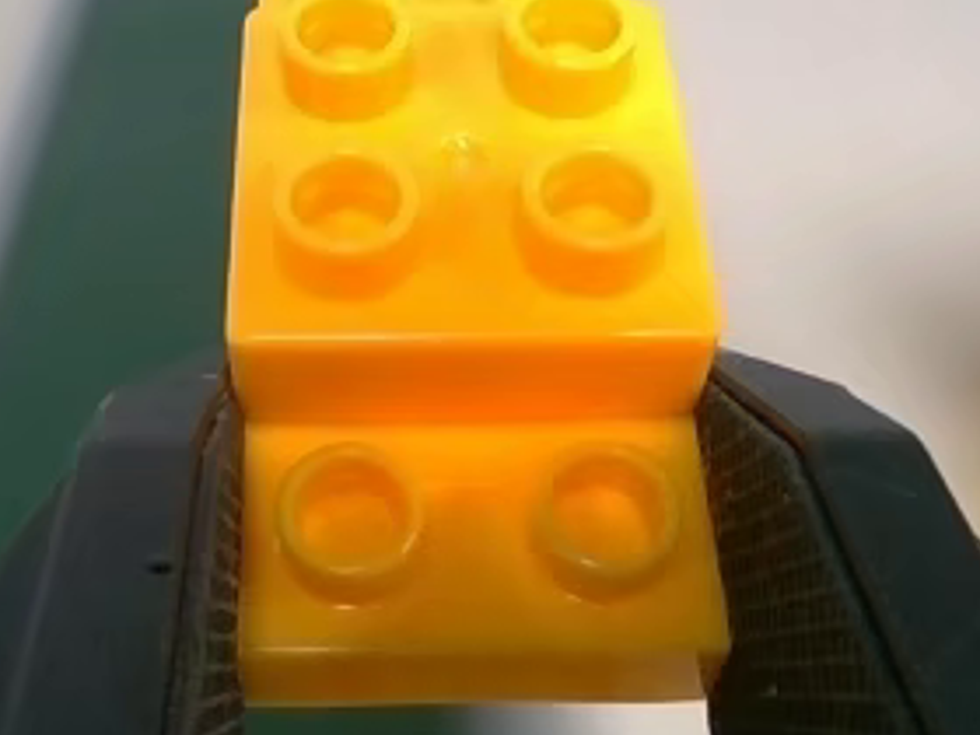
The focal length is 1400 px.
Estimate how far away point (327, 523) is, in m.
0.09
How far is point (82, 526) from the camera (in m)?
0.07
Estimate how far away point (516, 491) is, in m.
0.09
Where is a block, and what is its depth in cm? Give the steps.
Location: (477, 313)
Edges: (228, 330), (718, 317)
Size in the image = sqrt((718 - 228)^2 + (330 - 317)^2) = 490 px
Actual size: about 3.2 cm
Distance = focal length * actual size / size in the image = 1400 * 3.2 / 490 = 9.1 cm
